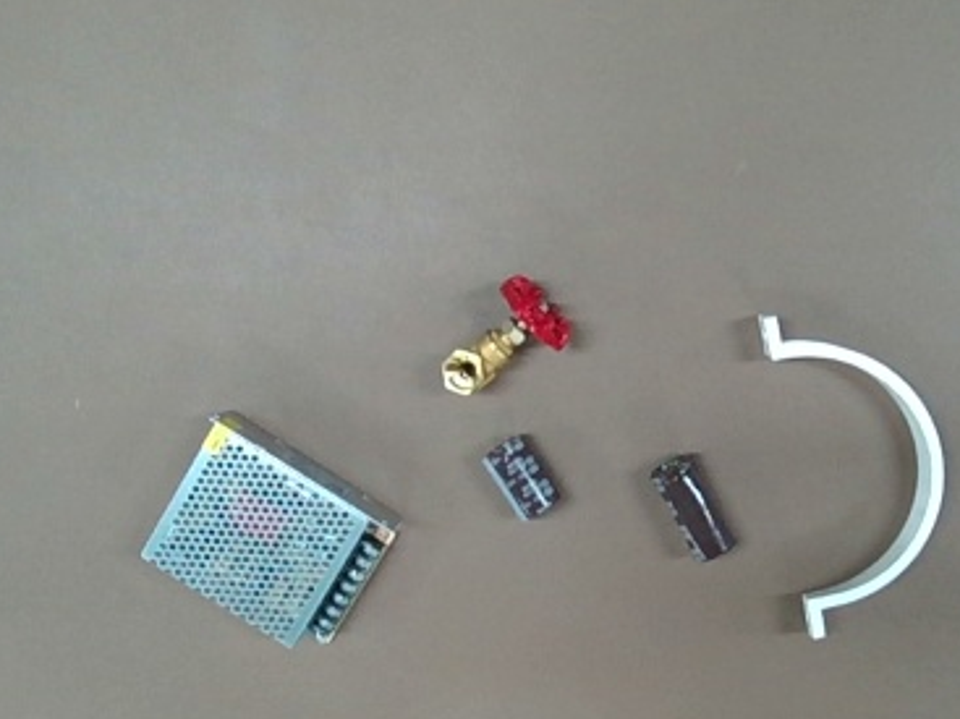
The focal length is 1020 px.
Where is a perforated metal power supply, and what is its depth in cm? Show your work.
Position in the image: (262, 529)
Endpoints: (184, 482), (360, 591)
Size in pixels = sqrt((360 - 184)**2 + (591 - 482)**2) = 207 px
Physical size ~ 12.5 cm
Distance = focal length * physical size / size in pixels = 1020 * 12.5 / 207 = 61.6 cm
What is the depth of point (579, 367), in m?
0.623
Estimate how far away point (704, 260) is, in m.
0.610
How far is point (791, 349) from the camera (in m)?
0.592
